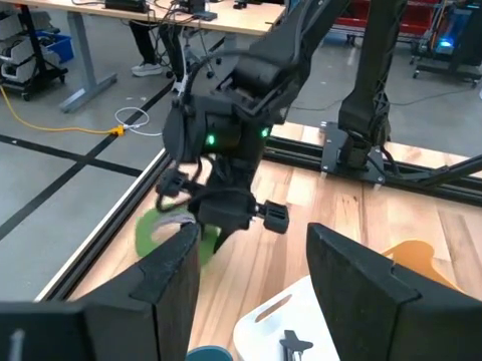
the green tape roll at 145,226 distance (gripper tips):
0.43 meters.
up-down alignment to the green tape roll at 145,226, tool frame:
Down by 0.18 meters.
